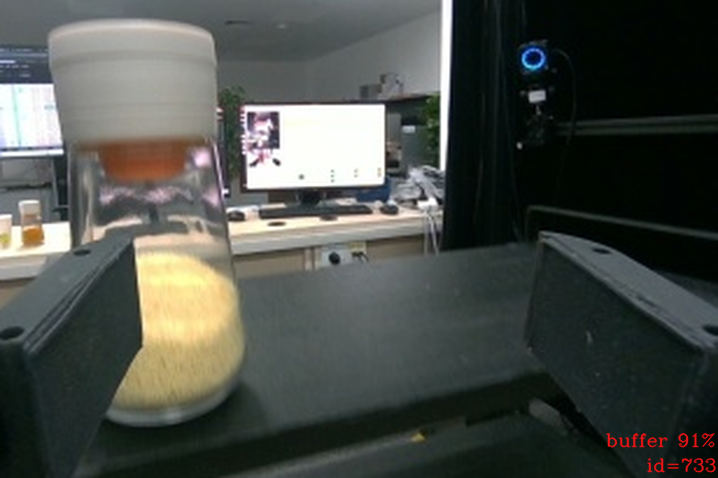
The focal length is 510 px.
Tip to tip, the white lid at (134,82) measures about 5.2 centimetres.
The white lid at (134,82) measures 3.5 centimetres across.
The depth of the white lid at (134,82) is 15.6 centimetres.
